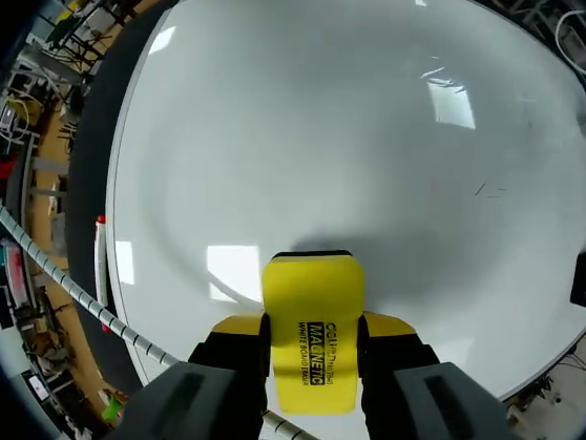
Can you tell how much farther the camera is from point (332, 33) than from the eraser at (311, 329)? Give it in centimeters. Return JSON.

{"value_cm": 5.1}

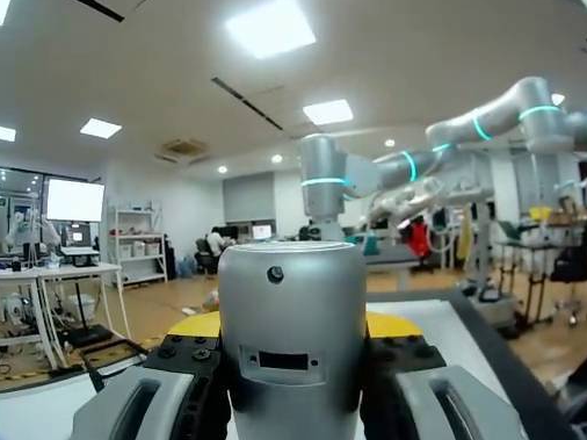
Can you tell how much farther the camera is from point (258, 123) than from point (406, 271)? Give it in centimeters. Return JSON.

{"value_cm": 205.3}

